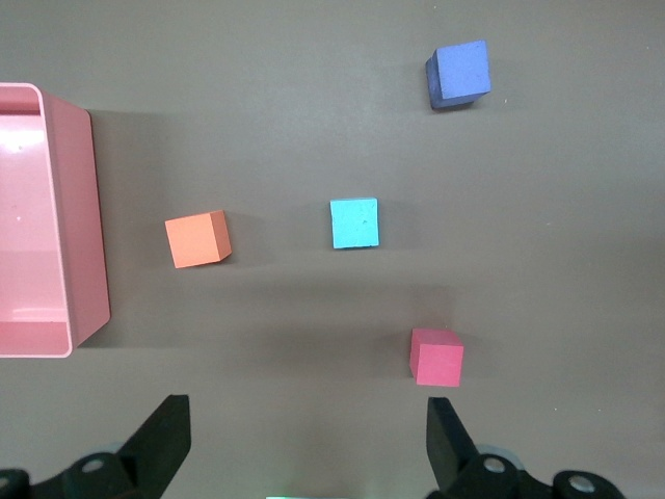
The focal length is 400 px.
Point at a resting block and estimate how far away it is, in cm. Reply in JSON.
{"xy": [458, 68], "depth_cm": 47.0}
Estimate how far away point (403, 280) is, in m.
0.58
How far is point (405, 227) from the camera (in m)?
0.56
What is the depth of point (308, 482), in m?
0.63
